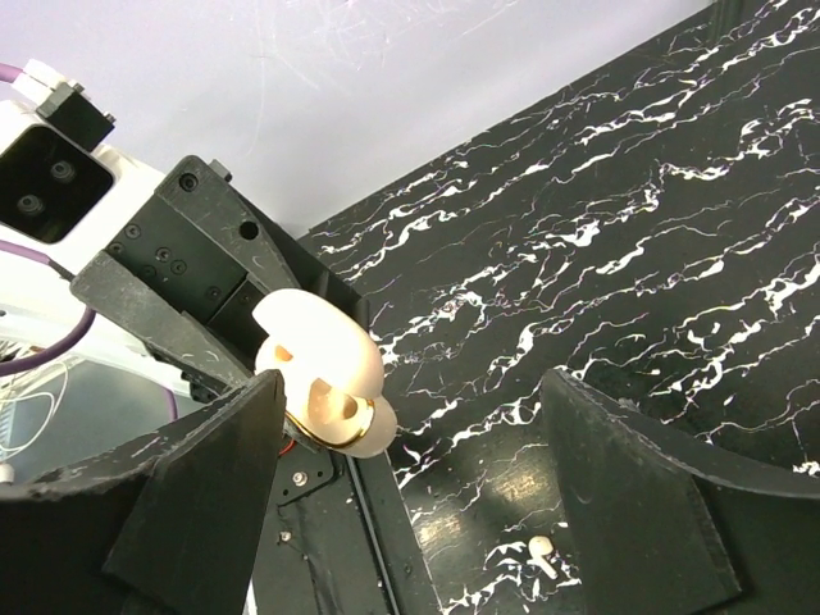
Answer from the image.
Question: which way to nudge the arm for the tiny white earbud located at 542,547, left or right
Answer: Right.

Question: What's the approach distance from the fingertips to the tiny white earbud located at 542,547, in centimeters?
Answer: Approx. 3.3 cm.

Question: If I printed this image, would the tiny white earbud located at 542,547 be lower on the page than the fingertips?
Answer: Yes.

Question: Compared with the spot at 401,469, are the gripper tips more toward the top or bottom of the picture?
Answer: Top.

